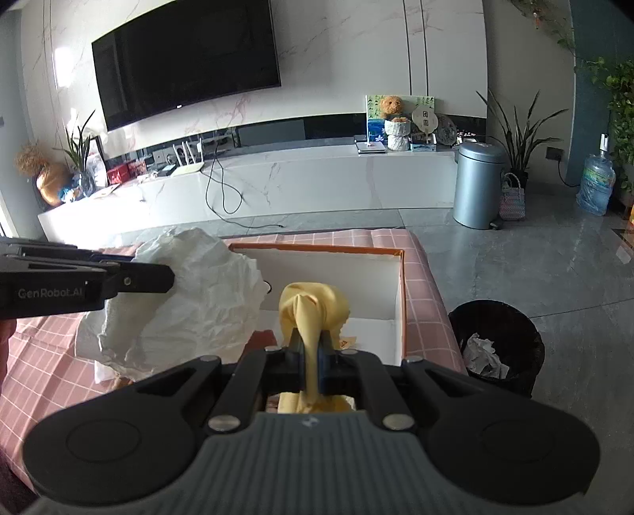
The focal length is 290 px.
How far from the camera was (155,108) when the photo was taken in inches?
55.46

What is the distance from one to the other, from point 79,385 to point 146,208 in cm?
160.0

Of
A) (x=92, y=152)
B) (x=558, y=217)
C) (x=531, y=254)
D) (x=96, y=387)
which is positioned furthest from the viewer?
(x=92, y=152)

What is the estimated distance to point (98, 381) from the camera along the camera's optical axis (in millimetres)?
327

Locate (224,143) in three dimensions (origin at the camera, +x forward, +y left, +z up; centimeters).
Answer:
(162.6, 53.6, 74.4)

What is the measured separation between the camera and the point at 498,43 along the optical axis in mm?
1102

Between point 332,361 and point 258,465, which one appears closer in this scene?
point 258,465

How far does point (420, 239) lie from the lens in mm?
1290

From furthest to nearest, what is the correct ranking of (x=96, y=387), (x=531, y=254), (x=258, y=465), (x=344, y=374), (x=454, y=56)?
(x=454, y=56) → (x=531, y=254) → (x=96, y=387) → (x=344, y=374) → (x=258, y=465)

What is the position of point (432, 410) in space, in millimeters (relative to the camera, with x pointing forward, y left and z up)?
(60, -28, -34)

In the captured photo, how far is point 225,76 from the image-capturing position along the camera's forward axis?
1304mm

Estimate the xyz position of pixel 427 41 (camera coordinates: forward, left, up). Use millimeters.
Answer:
(1179, -617, 1229)

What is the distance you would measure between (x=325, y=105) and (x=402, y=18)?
2.297 ft

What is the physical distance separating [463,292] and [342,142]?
1.10 metres

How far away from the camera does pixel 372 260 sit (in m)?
0.33

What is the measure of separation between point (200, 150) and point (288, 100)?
601 millimetres

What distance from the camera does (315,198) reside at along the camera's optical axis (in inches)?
61.32

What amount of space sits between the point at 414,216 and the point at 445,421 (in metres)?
1.54

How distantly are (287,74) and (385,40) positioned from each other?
57.6 centimetres

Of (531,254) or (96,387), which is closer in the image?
(96,387)

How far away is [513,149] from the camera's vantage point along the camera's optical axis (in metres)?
1.28

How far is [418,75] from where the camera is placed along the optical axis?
1.31m

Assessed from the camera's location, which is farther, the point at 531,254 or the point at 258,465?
the point at 531,254
